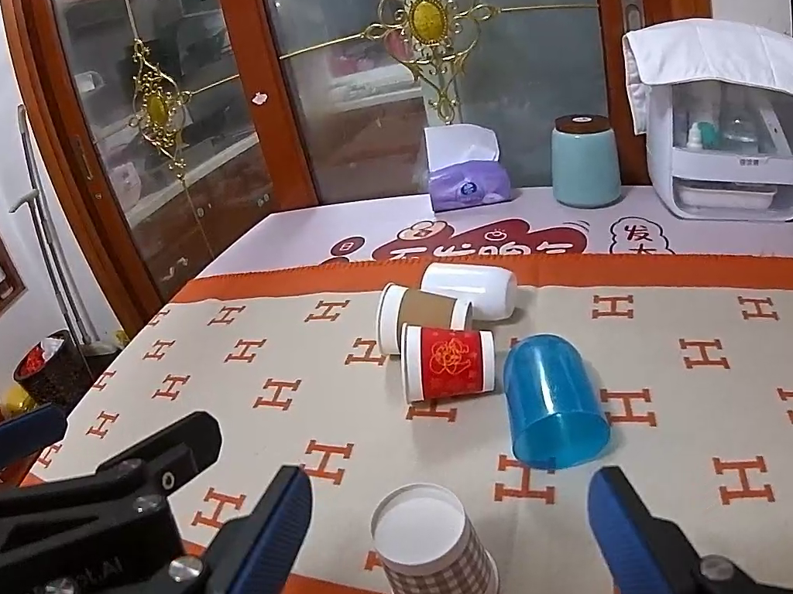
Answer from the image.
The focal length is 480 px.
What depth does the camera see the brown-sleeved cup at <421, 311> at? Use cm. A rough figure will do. 45 cm.
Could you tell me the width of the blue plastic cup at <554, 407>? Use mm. 68 mm.
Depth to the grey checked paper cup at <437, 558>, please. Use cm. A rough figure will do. 23 cm.
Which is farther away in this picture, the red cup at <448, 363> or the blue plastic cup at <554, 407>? The red cup.
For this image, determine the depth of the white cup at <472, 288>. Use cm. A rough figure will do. 48 cm.
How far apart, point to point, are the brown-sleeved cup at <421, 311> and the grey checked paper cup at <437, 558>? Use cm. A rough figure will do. 27 cm.
